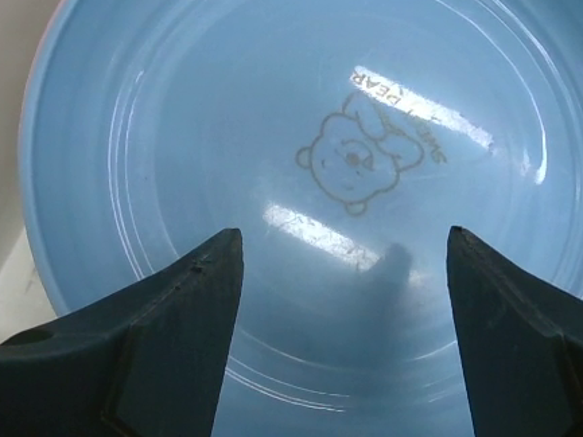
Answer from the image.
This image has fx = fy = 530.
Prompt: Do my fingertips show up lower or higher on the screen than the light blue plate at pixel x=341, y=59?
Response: In the photo, the fingertips appear lower than the light blue plate at pixel x=341, y=59.

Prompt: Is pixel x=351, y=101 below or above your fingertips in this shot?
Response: In the shot, pixel x=351, y=101 is above the fingertips.

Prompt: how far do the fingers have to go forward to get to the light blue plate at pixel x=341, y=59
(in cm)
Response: Something like 6.9 centimeters.

